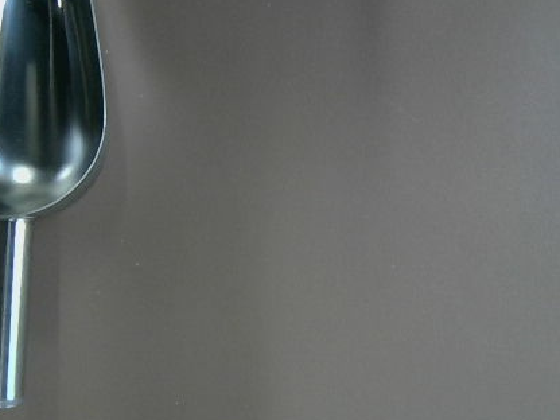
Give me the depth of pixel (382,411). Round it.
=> 35 centimeters from the camera.
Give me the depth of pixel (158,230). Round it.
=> 36 centimeters from the camera.
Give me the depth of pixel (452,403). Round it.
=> 35 centimeters from the camera.
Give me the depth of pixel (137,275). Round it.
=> 36 centimeters from the camera.
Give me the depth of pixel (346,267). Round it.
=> 35 centimeters from the camera.
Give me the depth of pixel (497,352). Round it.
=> 34 centimeters from the camera.
